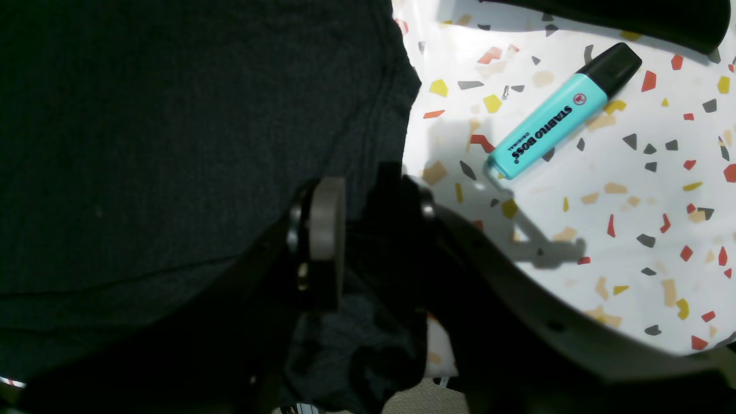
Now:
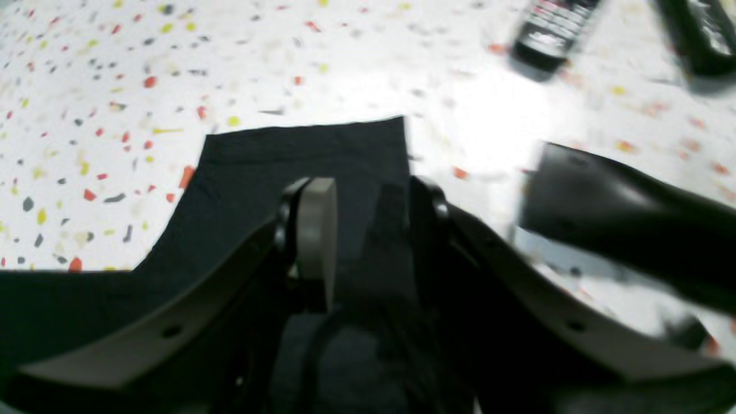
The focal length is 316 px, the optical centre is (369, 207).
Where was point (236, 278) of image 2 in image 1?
on the gripper
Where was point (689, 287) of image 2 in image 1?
[607, 20]
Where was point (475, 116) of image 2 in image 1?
out of view
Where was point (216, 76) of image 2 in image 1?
out of view
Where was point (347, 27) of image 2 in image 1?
out of view
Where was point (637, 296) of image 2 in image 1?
[560, 41]
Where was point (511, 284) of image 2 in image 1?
on the gripper
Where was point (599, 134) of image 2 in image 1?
out of view
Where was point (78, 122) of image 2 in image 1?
out of view
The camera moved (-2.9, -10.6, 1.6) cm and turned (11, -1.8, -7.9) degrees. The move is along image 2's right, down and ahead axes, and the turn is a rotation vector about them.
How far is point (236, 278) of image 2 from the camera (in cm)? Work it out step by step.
Match in image 1: it moves with the camera, so can't triangulate
Estimated depth ~ 7.0 cm
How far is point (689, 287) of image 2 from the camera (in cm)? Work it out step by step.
Match in image 1: (607, 20)
Lens distortion: small
Without the rotation = (607, 20) rotated by (-11, 1.8, 7.9) degrees = (621, 123)
Shift in y = 123 - 287 = -164 px
Pixels from centre = 123 - 207 = -84 px
Depth = (focal length * move down - pixels from centre * move ahead) / shift = (316 * (-10.6) - (-84) * 1.6) / (-164) = (-3349.6 - (-134.4)) / (-164) = -3215.2 / (-164) = 19.6 cm
